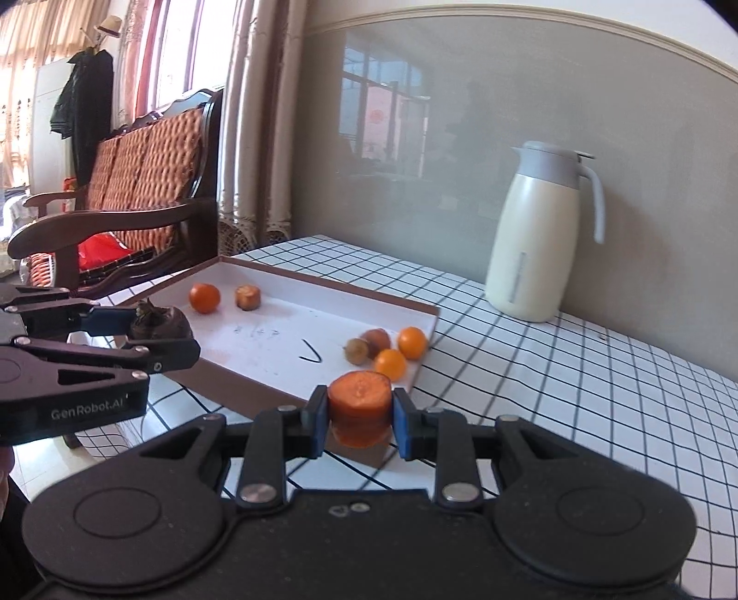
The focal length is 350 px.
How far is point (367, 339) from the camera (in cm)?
36.7
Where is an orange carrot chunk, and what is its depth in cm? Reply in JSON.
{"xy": [360, 406], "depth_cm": 12.6}
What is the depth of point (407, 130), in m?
0.64
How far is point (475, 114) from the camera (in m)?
0.55
